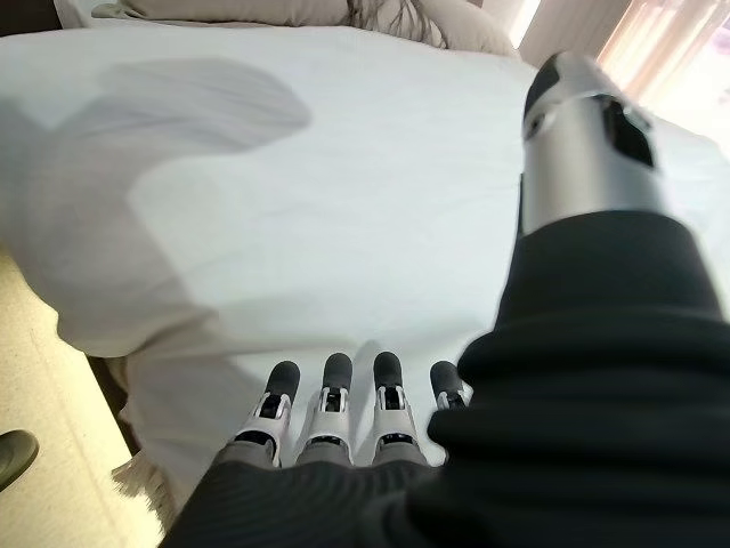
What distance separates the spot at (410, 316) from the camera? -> 199 millimetres
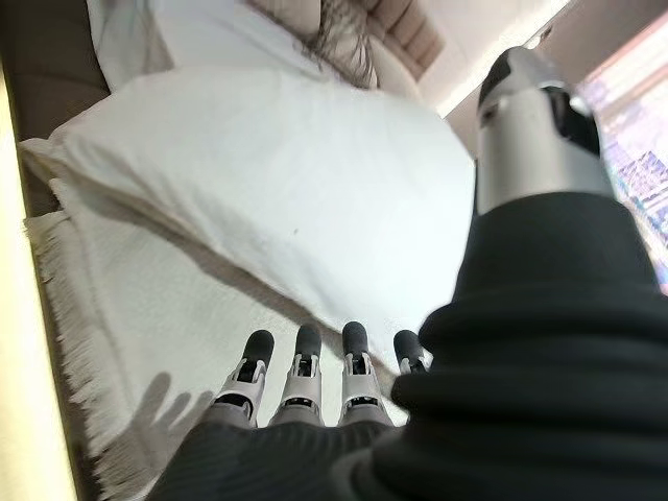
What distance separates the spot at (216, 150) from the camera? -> 386 millimetres
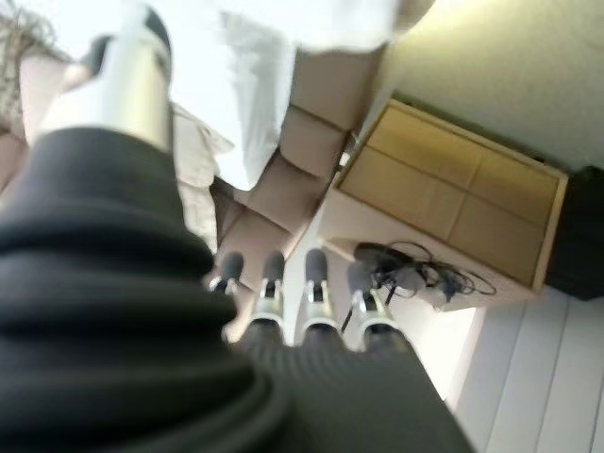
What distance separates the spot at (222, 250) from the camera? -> 814 millimetres
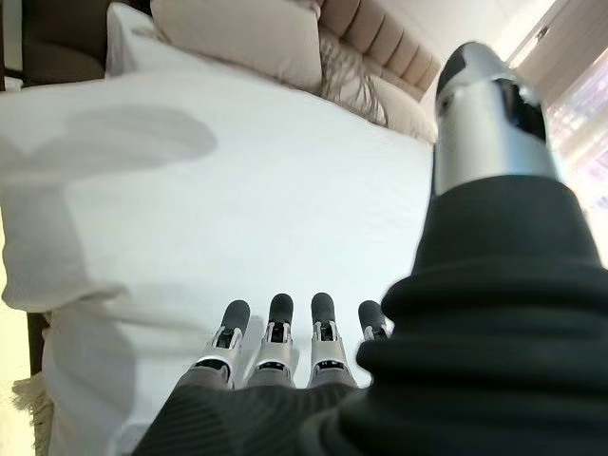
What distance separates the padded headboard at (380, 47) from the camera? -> 1454 millimetres
